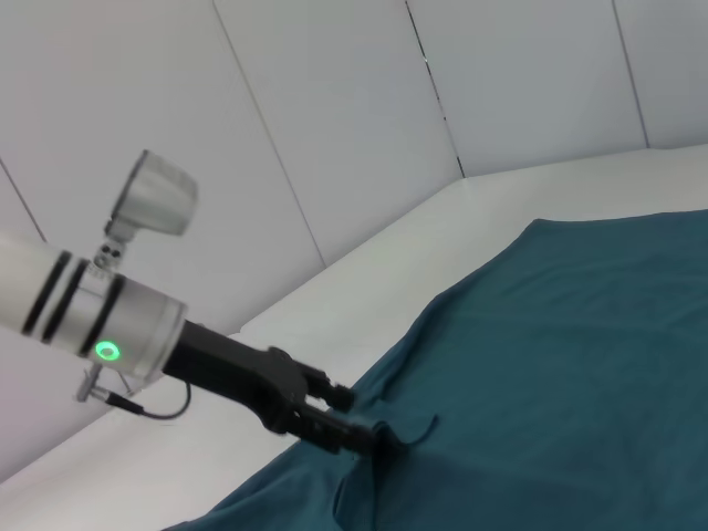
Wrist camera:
Input: Which of these is closer to the viewer: the spot at x=27, y=163 or the spot at x=627, y=313?
Output: The spot at x=627, y=313
Input: Which is closer to the camera if you compare the spot at x=507, y=471 and the spot at x=562, y=58?
Output: The spot at x=507, y=471
Input: Need the farther of the spot at x=77, y=124 and the spot at x=425, y=499 from the camera.
Output: The spot at x=77, y=124
Input: Depth of the spot at x=648, y=319 from the viewer? Use inches.
Output: 24.0 inches
Input: What distance separates the spot at x=27, y=163 from the spot at x=507, y=471? Use inches.
Output: 28.4 inches
Input: how far is the spot at x=627, y=313 from the spot at x=648, y=319 in real life
Use inches.
Output: 1.0 inches
